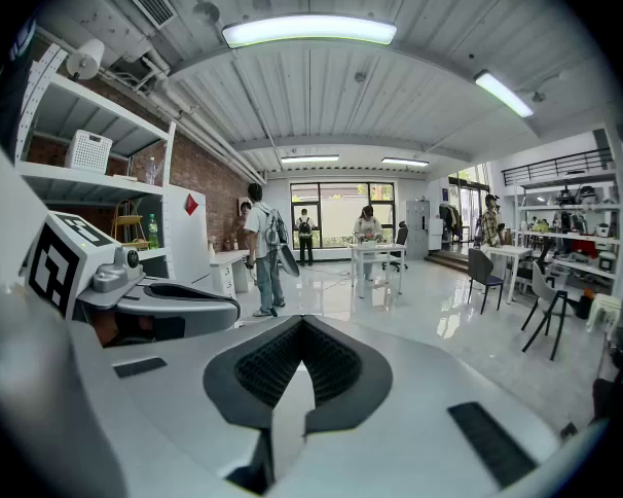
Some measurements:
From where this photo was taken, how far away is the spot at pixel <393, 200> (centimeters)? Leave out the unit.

479.8

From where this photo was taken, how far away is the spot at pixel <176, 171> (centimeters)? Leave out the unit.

144.6

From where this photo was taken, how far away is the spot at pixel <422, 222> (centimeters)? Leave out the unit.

430.7

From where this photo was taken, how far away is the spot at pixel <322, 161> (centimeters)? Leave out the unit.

386.4

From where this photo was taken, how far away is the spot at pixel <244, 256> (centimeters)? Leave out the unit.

248.9

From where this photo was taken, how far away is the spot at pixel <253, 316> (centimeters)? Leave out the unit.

190.1

